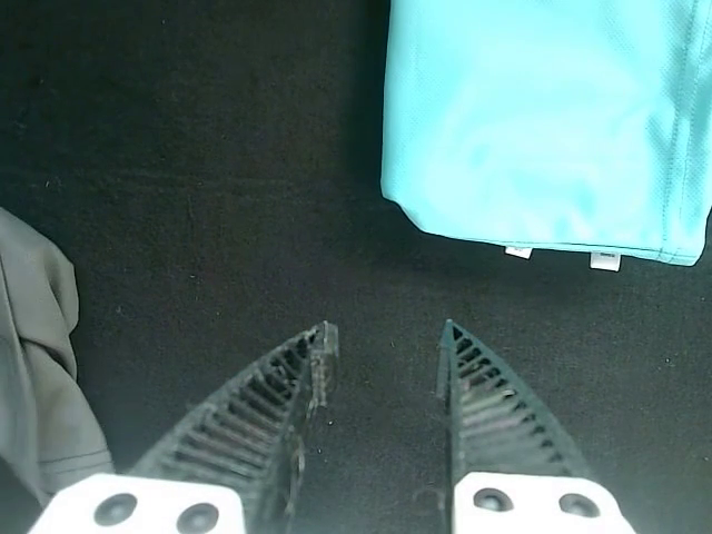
What's the range from the camera to the surface at column 500, row 404? I need it in centimeters. Round it. Just the number. -> 10
Estimate depth: the surface at column 461, row 290. I need it in centimeters. Round it. Just the number. -> 29
Depth reading at the surface at column 330, row 72? I need it in centimeters. Round it. Just the number. -> 28
If I'm looking through this camera, how far away is the surface at column 669, row 61? I need it in centimeters. Round it. Just the number. -> 25
I want to know how far the surface at column 357, row 125 is from the camera. I need it in centimeters. Round it. Just the number. -> 28
What's the camera's distance to the surface at column 505, row 269? I need it in centimeters. Round it. Just the number. -> 29
How much distance lies between the surface at column 357, row 125 and the surface at column 326, row 65, point to point? I need it in centimeters. Round it. Just the number. -> 4
